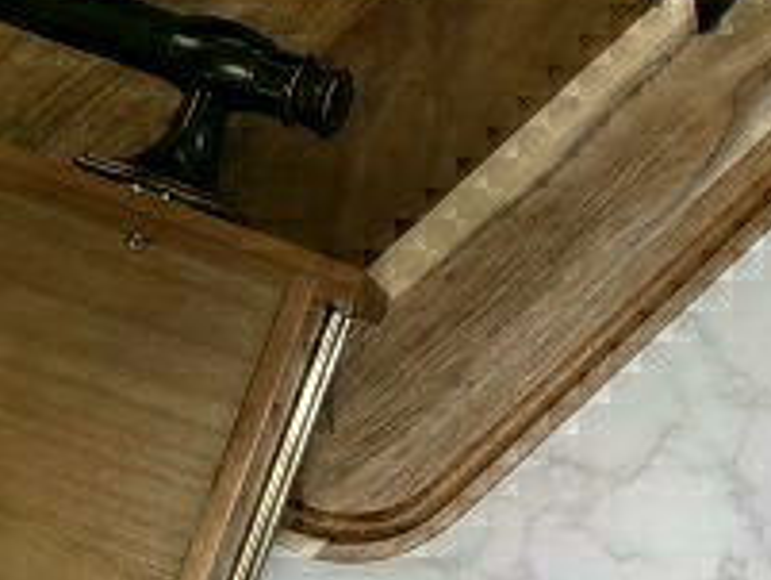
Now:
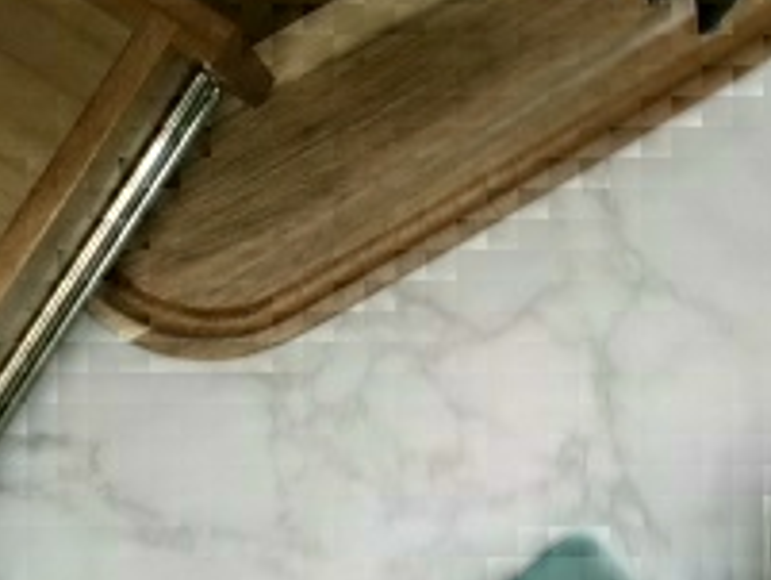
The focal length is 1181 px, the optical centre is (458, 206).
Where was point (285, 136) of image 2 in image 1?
[409, 342]
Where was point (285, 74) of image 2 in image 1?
[397, 289]
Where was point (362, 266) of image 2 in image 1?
[501, 443]
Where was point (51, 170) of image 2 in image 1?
[238, 427]
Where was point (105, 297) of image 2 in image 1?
[283, 521]
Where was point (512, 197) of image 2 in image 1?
[619, 352]
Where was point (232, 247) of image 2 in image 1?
[383, 452]
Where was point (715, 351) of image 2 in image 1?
out of view
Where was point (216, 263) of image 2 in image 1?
[373, 468]
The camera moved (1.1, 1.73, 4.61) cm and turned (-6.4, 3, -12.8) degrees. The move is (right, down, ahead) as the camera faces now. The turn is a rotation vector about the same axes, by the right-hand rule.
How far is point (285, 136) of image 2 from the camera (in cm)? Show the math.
Same point in image 1: (409, 342)
Lens distortion: small
With the camera's turn undone = (409, 342) rotated by (6.4, -3, 12.8) degrees = (334, 190)
Disparity in y = 190 - 136 = 54 px
Pixels from centre = 190 - 206 = -16 px
Depth = (focal length · move down - pixels from centre · move ahead) / disparity = (1181 · 1.73 - (-16) · 4.61) / 54 = (2043.13 - (-73.76)) / 54 = 2116.89 / 54 = 39.2 cm
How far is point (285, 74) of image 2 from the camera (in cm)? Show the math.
Same point in image 1: (397, 289)
Lens distortion: small
With the camera's turn undone = (397, 289) rotated by (6.4, -3, 12.8) degrees = (333, 136)
Disparity in y = 136 - 74 = 62 px
Pixels from centre = 136 - 206 = -70 px
Depth = (focal length · move down - pixels from centre · move ahead) / disparity = (1181 · 1.73 - (-70) · 4.61) / 62 = (2043.13 - (-322.7)) / 62 = 2365.83 / 62 = 38.2 cm
